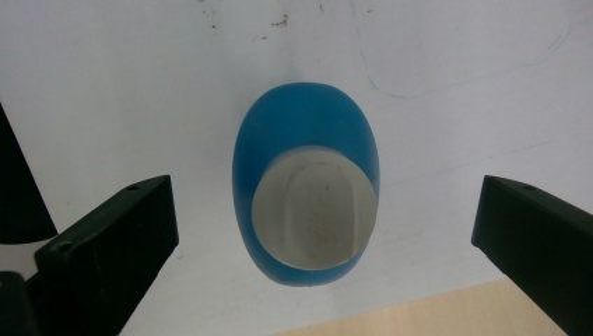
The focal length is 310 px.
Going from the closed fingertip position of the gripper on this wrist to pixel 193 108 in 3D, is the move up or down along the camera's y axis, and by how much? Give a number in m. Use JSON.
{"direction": "up", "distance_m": 0.056}

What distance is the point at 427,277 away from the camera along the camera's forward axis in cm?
29.2

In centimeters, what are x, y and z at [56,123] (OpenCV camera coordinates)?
(-20.0, -3.7, 25.2)

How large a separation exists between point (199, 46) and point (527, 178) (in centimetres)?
31.0

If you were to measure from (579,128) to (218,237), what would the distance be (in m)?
0.34

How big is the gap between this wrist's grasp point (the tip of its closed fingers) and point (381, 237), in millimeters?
193

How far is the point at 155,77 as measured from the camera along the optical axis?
0.814ft

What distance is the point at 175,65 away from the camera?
24.7 centimetres

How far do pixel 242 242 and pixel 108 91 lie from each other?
0.17 meters

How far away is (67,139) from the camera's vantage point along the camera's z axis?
25.5cm

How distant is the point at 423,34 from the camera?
24.7cm

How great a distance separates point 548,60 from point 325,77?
0.622 ft

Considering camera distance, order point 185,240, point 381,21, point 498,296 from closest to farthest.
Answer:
1. point 381,21
2. point 185,240
3. point 498,296

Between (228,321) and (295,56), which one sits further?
(228,321)

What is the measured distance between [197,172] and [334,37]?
0.532 feet

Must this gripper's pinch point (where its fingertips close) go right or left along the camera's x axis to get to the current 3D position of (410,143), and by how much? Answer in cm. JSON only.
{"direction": "right", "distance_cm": 9.1}

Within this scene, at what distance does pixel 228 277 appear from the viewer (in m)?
0.28

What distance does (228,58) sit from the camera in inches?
9.72

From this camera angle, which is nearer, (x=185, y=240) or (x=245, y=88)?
(x=245, y=88)

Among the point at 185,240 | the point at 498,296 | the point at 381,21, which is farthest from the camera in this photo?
the point at 498,296

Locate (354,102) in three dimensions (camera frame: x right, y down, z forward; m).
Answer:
(0.049, -0.054, 0.255)

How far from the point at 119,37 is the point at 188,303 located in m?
0.24

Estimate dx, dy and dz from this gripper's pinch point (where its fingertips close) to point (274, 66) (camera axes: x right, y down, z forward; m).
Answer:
(-0.026, -0.089, 0.137)

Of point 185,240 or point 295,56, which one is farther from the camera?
point 185,240

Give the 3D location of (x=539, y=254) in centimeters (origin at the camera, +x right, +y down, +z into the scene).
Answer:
(6.1, 2.2, 7.5)

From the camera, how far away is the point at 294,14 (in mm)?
242

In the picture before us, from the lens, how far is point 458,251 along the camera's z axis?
11.31 inches
